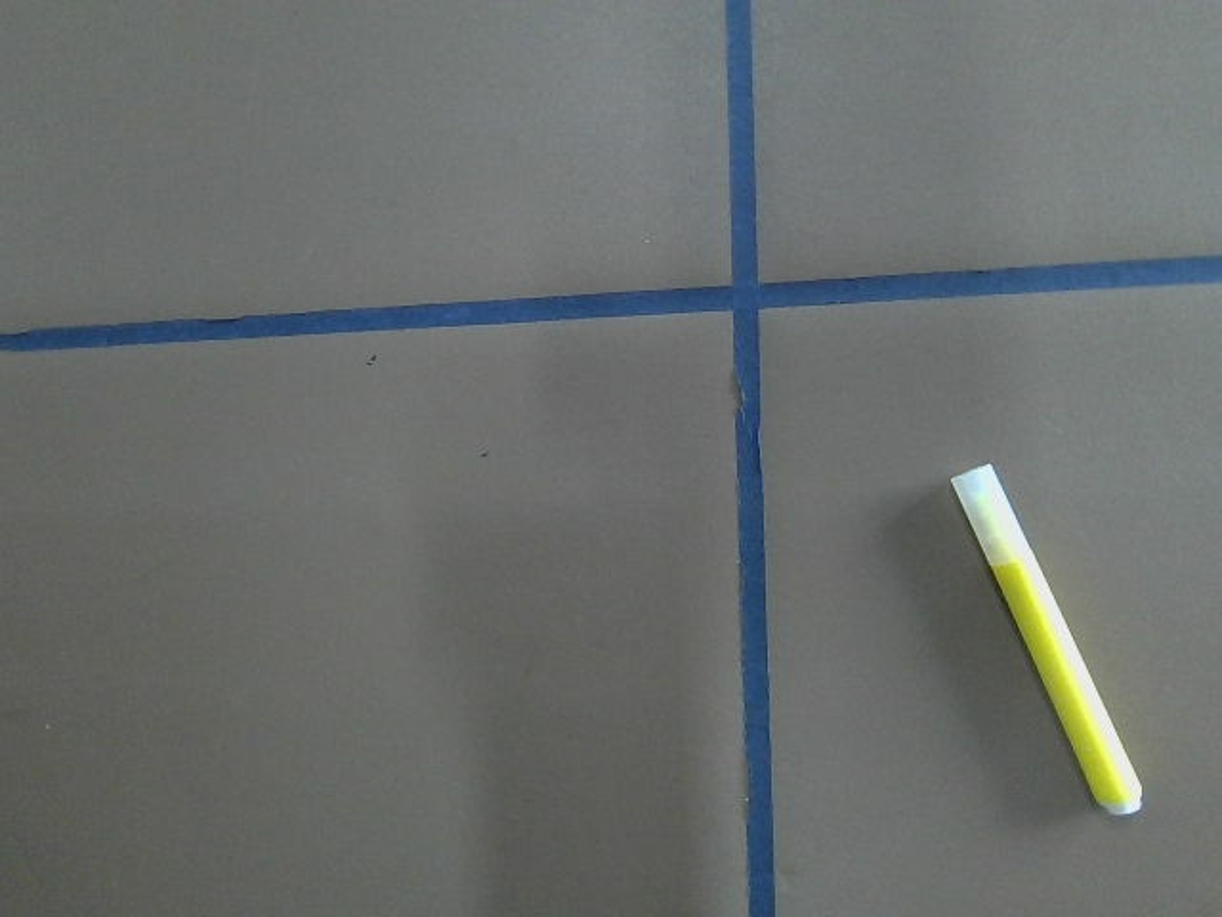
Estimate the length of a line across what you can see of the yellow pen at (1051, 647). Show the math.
True size ≈ 13.3 cm
Opposite edges: (972, 471), (1127, 813)
Size in pixels = √((1127 − 972)² + (813 − 471)²) = 375 px
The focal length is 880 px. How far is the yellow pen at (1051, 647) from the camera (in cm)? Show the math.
Depth = focal length × true size / size in pixels = 880 × 13.3 / 375 = 31.2 cm
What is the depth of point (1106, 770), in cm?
31.6
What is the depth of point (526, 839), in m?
0.358
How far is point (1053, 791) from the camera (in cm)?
32.8
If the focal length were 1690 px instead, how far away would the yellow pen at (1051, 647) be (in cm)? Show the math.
Depth = focal length × true size / size in pixels = 1690 × 13.3 / 375 = 59.9 cm
